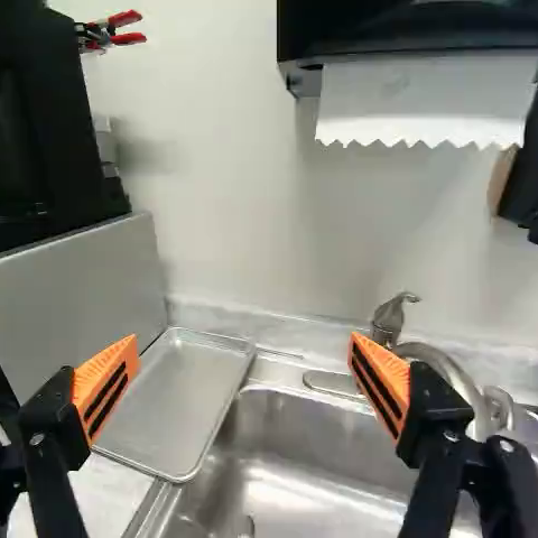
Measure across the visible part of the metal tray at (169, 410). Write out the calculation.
Physical span ~ 30.9 cm
Edge pixels: (141, 469), (208, 334)
Apparent span = sqrt((208 - 141)**2 + (469 - 334)**2) = 151 px
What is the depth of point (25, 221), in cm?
35.2
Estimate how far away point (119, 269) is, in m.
0.487
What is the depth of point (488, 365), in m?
0.508
